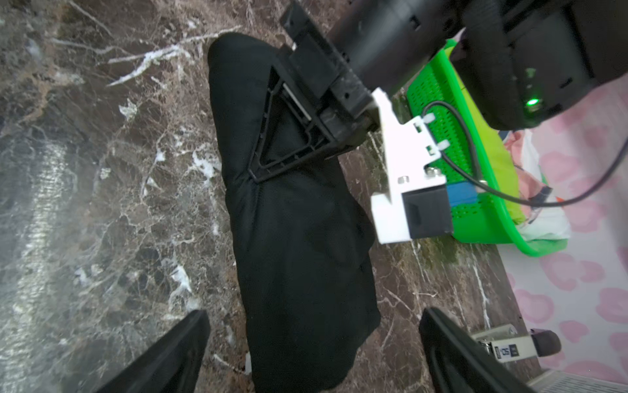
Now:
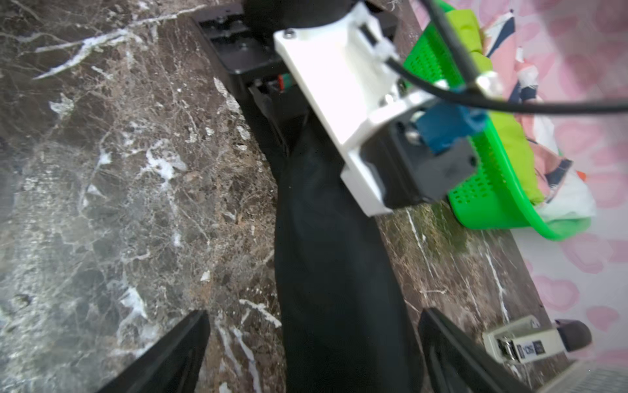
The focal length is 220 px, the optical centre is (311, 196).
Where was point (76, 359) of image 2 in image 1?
[138, 319]
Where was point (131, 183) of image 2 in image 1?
[181, 178]
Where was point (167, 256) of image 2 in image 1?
[207, 242]
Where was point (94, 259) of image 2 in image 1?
[152, 239]
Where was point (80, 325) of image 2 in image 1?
[141, 292]
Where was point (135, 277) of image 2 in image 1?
[182, 257]
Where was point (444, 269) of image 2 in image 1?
[435, 276]
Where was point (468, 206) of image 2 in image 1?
[460, 221]
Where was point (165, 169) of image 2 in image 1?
[207, 168]
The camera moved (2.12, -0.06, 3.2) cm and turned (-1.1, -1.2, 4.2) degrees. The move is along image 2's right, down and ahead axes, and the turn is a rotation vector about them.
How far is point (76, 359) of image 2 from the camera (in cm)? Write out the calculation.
Same point in image 1: (138, 319)
Lens distortion: small, but non-square pixels can throw off triangulation
Estimated depth ≈ 12.1 cm
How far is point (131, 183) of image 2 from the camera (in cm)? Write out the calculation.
Same point in image 1: (181, 178)
Lens distortion: small
Corrected for the turn = (181, 178) rotated by (1.1, 1.2, -4.2) degrees = (186, 183)
Disparity in x = 186 − 131 = 55 px
Pixels from centre = 186 − 311 = -125 px
Depth = (focal length × move right − pixels from centre × move ahead) / disparity = (220 × 2.12 − (-125) × 3.2) / 55 = (466.4 − (-400)) / 55 = 866.4 / 55 = 15.8 cm
